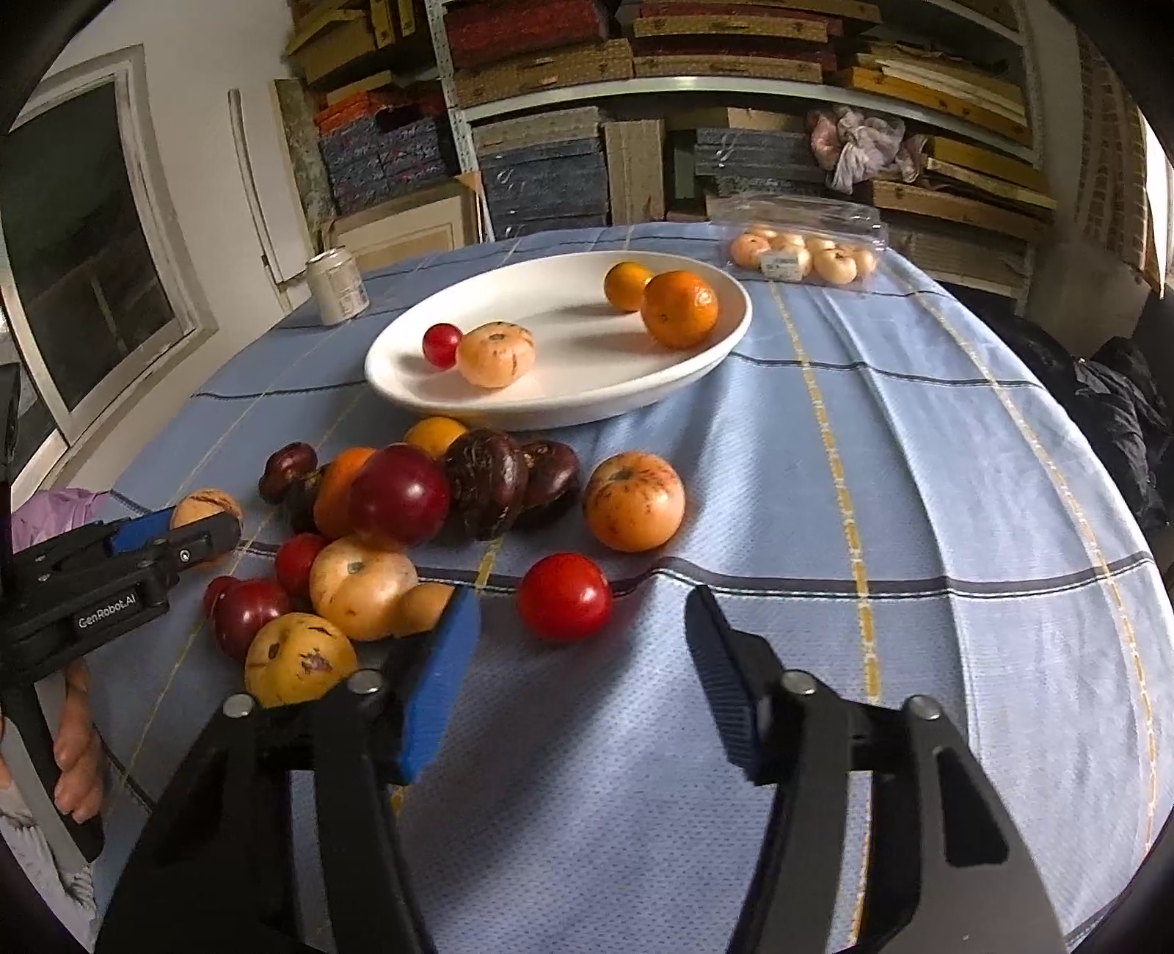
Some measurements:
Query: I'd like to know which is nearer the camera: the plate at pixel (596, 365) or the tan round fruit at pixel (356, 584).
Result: The tan round fruit.
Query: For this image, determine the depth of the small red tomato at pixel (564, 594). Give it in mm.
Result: 139 mm.
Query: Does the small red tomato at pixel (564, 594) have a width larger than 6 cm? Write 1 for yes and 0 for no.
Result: 0
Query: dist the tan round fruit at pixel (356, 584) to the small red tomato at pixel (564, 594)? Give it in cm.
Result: 7.6 cm.
